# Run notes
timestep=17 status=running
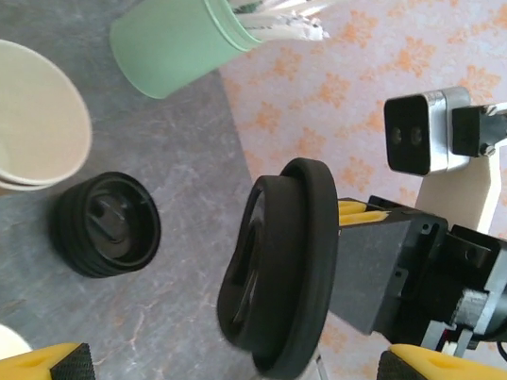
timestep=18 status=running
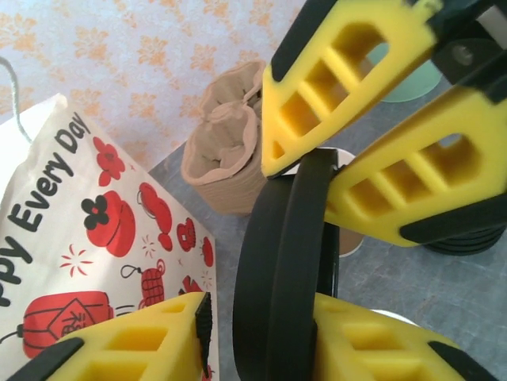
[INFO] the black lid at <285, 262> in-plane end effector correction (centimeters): right: 1 / up: 3
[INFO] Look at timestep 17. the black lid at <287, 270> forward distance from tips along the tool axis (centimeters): 3
